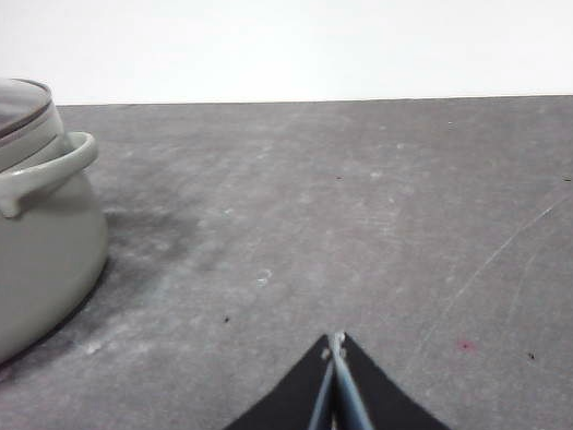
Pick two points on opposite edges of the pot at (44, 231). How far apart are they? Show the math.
Physical size ≈ 17.0 cm
Edge pixels: (42, 85), (42, 335)
Size in the image = 335 - 85 = 250 px
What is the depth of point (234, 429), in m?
0.082
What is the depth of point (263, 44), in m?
0.750
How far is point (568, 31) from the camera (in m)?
0.653
